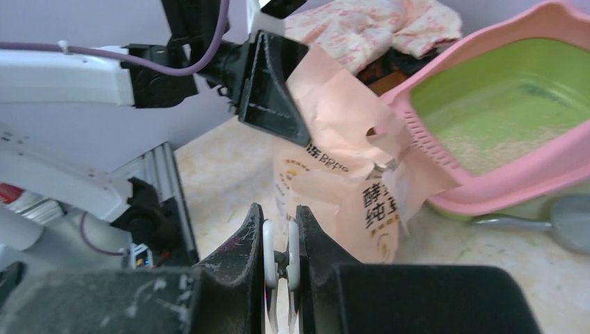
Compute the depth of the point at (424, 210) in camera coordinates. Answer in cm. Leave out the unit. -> 48.7
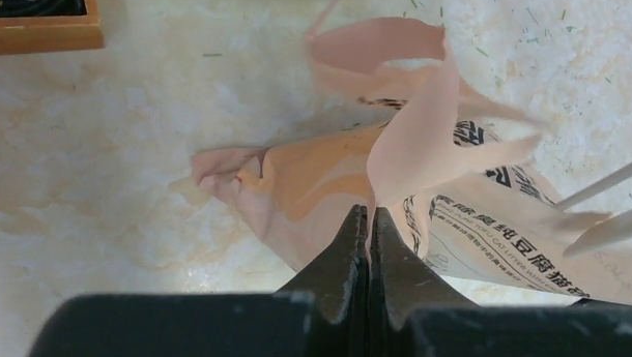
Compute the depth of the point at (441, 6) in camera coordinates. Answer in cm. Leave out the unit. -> 44.5
